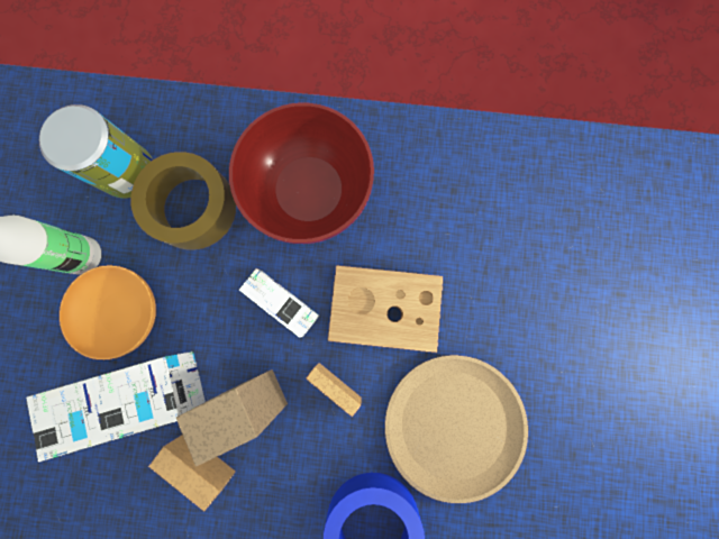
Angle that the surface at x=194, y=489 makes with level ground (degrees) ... 0
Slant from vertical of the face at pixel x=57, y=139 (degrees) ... 90
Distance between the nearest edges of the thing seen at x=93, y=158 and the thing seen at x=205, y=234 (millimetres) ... 9
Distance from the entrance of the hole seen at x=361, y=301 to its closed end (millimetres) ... 5
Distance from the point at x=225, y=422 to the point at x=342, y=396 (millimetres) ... 140
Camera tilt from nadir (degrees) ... 7
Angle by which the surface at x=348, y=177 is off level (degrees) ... 44
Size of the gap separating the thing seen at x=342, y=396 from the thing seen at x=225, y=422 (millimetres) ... 42
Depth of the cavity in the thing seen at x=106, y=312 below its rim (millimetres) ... 29
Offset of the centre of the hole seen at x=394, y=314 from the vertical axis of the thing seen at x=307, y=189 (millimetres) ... 196
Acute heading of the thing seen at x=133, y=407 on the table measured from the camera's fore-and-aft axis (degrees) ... 78
